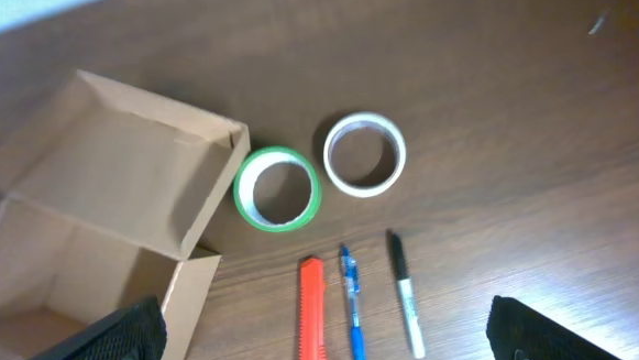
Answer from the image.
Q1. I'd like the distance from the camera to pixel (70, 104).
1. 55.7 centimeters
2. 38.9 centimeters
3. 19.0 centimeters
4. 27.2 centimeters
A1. 2. 38.9 centimeters

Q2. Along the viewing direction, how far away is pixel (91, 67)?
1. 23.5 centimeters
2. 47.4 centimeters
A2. 2. 47.4 centimeters

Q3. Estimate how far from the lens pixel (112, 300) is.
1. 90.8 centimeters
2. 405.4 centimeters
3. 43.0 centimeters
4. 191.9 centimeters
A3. 3. 43.0 centimeters

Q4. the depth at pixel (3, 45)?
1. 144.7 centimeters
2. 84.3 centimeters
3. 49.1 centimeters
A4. 3. 49.1 centimeters

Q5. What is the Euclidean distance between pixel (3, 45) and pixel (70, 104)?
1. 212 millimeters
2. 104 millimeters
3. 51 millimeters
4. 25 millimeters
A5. 1. 212 millimeters

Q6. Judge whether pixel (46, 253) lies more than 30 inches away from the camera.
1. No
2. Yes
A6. 1. No

